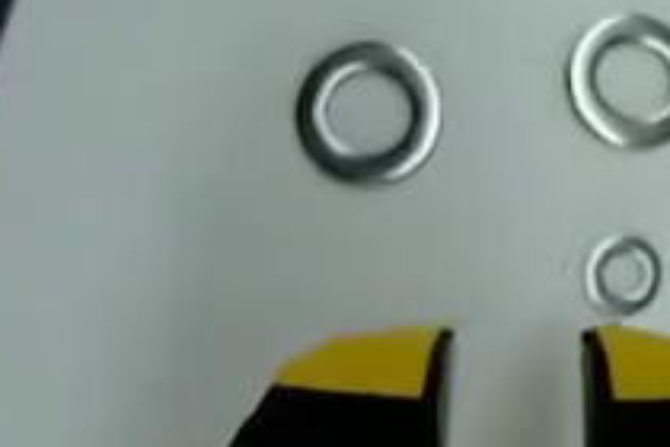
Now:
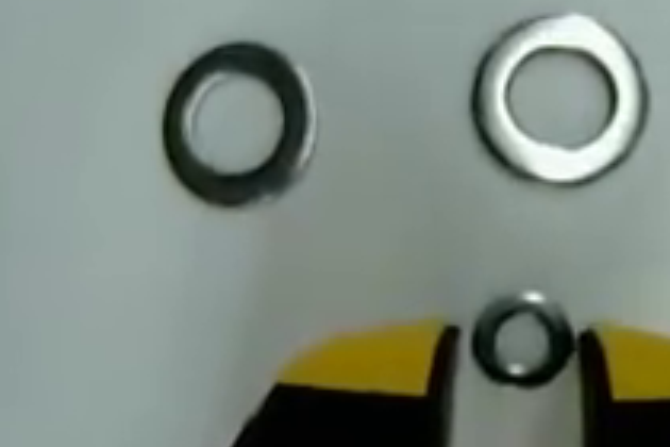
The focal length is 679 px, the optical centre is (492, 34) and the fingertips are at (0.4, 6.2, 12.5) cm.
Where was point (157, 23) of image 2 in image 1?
[257, 27]
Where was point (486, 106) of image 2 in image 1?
[576, 88]
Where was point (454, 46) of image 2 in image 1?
[538, 40]
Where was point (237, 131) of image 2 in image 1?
[369, 117]
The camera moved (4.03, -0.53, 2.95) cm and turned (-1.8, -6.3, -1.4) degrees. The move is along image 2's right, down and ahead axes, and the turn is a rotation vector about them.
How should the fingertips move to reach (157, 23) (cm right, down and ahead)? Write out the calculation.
Same point in image 1: (257, 27)
Lens distortion: too large to triangulate
Depth ≈ 14.3 cm
Right of the camera ≈ -7.7 cm
Down from the camera ≈ -0.2 cm
Offset = (right, down, depth) - fingertips = (-7.7, -0.2, 14.3) - (0.4, 6.2, 12.5) = (-8.1, -6.4, 1.8) cm
If I closed now, would that point be between the fingertips? no
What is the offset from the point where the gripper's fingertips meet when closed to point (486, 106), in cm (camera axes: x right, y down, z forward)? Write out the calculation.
Same point in image 1: (576, 88)
Lens distortion: small
Without the rotation = (576, 88) rotated by (1.8, 6.3, 1.4) degrees = (652, 70)
Shift in x = 652 - 486 = 166 px
Pixels from centre = 652 - 492 = 160 px
Depth = (focal length · move right - pixels from centre · move ahead) / shift = (679 · 4.03 - 160 · 2.95) / 166 = (2736.37 - 472) / 166 = 2264.37 / 166 = 13.6 cm
Right of the camera = (x - centre x) · depth / focal length = (486 - 492) · 13.6 / 679 = -0.1 cm
Down from the camera = (y - centre y) · depth / focal length = (106 - 34) · 13.6 / 679 = 1.4 cm
Offset = (right, down, depth) - fingertips = (-0.1, 1.4, 13.6) - (0.4, 6.2, 12.5) = (-0.5, -4.8, 1.1) cm
If I closed now, would that point be between the fingertips? no
